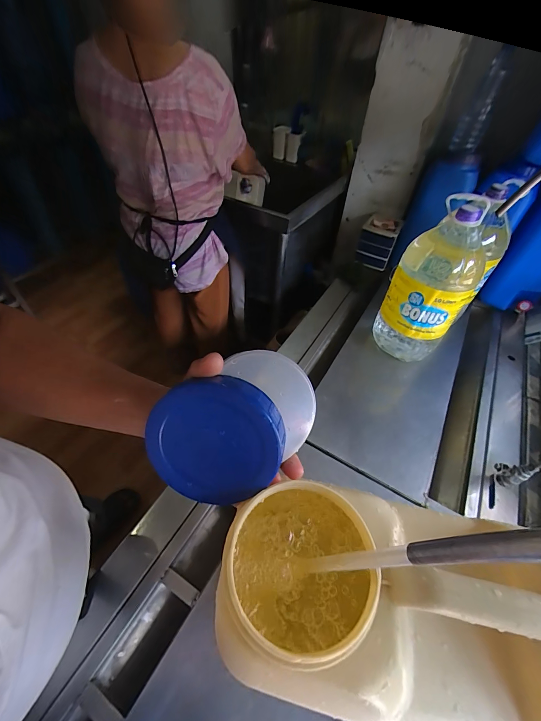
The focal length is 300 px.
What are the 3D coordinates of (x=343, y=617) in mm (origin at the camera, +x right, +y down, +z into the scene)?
(55, 195, 231)

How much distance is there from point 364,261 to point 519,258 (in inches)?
21.64

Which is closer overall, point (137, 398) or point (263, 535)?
point (263, 535)

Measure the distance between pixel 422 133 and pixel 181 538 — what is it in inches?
60.27

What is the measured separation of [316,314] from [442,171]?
0.700m

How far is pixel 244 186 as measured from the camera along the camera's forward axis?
1.300m

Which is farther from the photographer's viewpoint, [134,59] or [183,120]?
[183,120]

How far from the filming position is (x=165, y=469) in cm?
27.4

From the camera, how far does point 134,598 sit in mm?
561

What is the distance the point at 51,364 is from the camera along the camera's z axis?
314 millimetres

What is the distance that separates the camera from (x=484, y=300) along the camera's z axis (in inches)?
48.32

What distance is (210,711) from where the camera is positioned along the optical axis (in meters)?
0.468

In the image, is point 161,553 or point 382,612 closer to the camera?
point 382,612

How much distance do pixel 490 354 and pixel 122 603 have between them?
1.226m

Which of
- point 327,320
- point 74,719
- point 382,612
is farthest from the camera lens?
point 327,320

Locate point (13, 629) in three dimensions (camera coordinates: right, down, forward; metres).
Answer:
(-0.214, 0.223, 0.253)

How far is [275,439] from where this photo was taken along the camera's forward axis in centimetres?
25.1

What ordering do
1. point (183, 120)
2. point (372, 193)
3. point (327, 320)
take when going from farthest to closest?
1. point (372, 193)
2. point (327, 320)
3. point (183, 120)

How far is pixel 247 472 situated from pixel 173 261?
96.3 cm

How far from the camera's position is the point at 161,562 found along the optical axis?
58.6 centimetres

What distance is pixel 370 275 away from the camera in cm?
139.4

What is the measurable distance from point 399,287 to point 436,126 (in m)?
0.754

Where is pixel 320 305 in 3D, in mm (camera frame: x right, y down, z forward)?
(186, -205, 1136)
